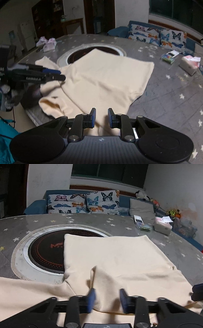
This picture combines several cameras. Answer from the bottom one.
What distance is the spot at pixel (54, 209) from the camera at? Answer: About 164.3 centimeters.
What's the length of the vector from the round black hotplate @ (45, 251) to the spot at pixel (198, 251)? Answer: Roughly 64.7 centimeters in a straight line.
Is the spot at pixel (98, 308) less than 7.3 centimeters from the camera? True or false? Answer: False
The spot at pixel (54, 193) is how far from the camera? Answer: Roughly 175.7 centimeters.
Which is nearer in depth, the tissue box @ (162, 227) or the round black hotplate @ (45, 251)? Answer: I'd say the round black hotplate.
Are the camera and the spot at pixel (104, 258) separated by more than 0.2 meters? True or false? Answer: True
